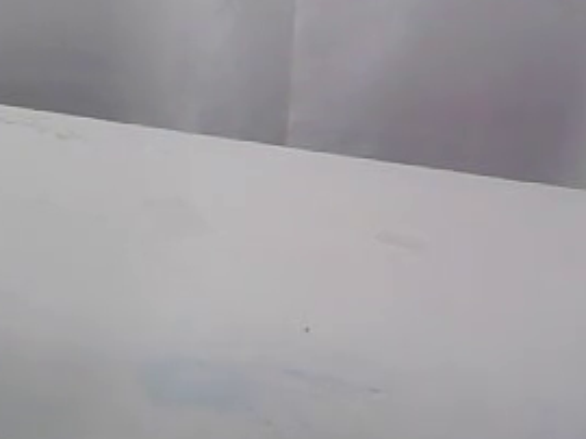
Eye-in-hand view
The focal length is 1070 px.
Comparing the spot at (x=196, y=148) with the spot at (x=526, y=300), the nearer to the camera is the spot at (x=526, y=300).
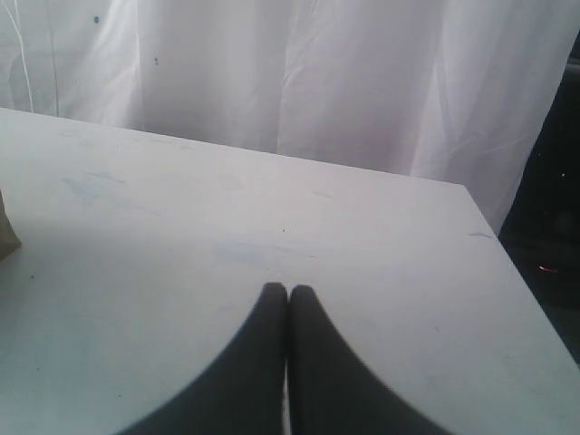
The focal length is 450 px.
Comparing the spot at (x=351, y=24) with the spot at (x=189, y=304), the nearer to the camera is the spot at (x=189, y=304).
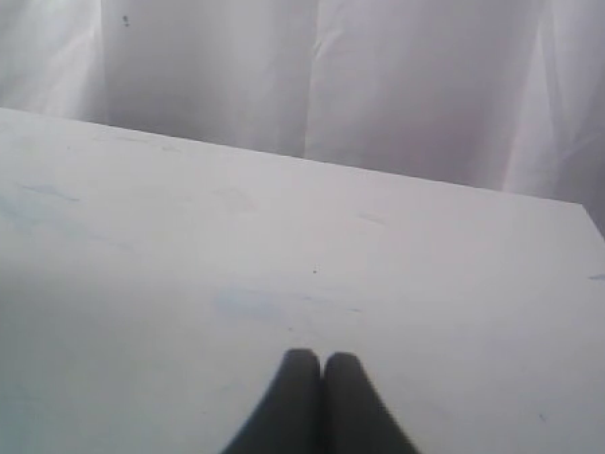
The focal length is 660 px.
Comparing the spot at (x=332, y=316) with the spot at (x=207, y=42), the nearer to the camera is the spot at (x=332, y=316).
